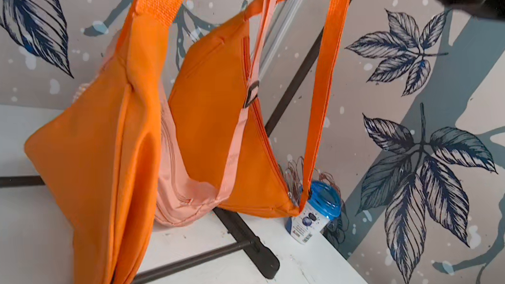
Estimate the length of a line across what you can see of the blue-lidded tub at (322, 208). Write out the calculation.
Real span ≈ 12.9 cm
Edges: (298, 240), (333, 188)
Apparent span = √((333 − 298)² + (240 − 188)²) = 63 px
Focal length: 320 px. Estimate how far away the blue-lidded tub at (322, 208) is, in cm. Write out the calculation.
Depth = focal length × real span / apparent span = 320 × 12.9 / 63 = 65.5 cm
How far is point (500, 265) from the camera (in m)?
0.619
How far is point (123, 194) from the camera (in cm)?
23.7
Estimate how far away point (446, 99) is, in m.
0.641
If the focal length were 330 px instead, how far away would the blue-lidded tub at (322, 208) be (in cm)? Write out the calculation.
Depth = focal length × real span / apparent span = 330 × 12.9 / 63 = 67.6 cm
